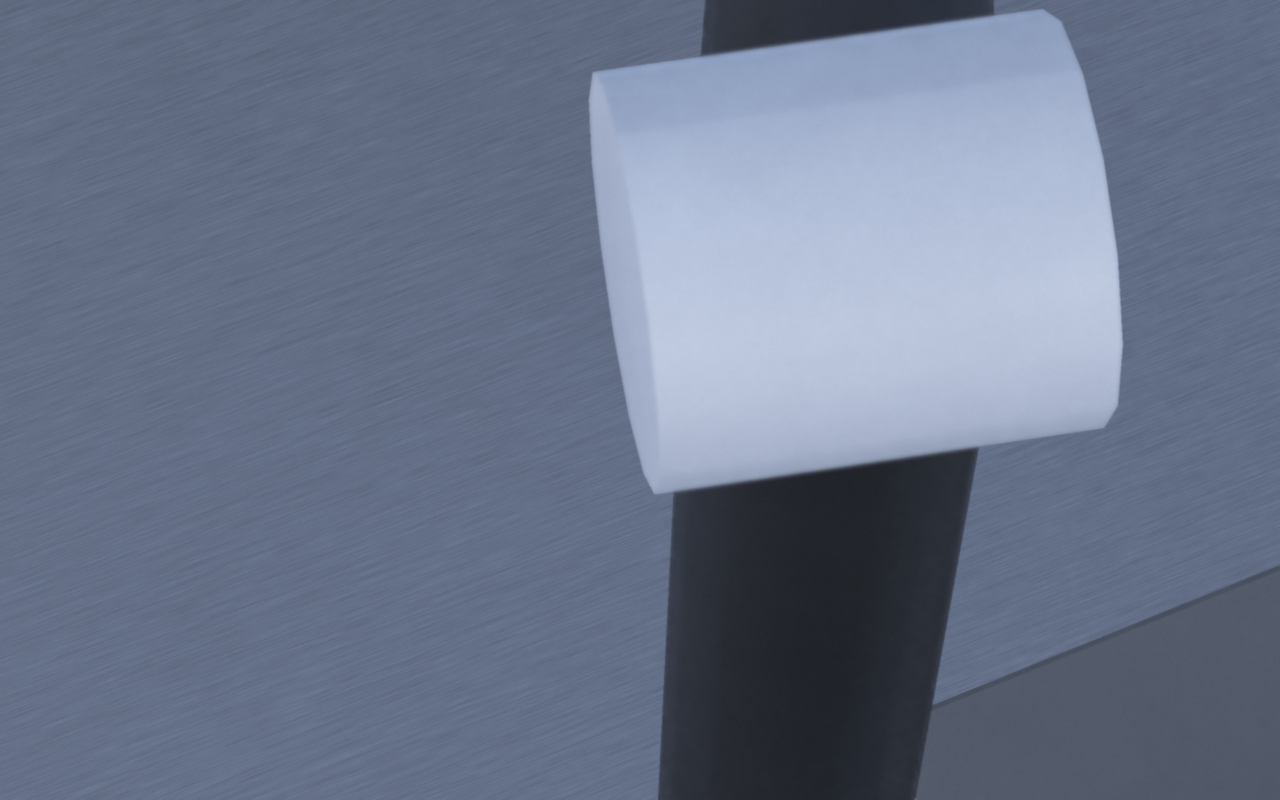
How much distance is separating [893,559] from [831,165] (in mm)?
90

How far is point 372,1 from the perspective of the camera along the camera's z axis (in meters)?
2.24

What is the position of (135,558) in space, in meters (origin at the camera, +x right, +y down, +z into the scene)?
(-0.216, 0.068, 2.112)

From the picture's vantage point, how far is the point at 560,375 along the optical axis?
2.15m

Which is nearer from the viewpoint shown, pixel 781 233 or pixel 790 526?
pixel 781 233

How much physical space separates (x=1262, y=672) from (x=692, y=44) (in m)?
1.14

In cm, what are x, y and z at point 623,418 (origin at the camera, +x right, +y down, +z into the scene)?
(-0.7, 0.8, 214.5)

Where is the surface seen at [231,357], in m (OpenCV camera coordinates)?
(-0.178, -0.019, 2.157)

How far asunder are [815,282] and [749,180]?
0.052 ft

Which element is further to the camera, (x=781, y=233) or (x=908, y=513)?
(x=908, y=513)

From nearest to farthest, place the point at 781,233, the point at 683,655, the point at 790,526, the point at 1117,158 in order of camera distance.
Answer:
the point at 781,233 → the point at 790,526 → the point at 683,655 → the point at 1117,158

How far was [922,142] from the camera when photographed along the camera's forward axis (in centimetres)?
64.6

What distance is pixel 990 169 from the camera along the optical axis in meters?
0.64

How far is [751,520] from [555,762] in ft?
4.51

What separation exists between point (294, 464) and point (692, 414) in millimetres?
1495

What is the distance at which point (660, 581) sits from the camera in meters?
2.11

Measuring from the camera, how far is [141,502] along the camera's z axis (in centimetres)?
212.4

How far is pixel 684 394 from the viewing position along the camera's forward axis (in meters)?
0.65

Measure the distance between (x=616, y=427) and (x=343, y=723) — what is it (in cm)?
18.1

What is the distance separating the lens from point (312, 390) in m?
2.15

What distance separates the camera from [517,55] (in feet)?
7.31

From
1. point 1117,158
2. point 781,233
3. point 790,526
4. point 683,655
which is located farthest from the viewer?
point 1117,158

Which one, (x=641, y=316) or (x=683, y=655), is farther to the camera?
(x=683, y=655)
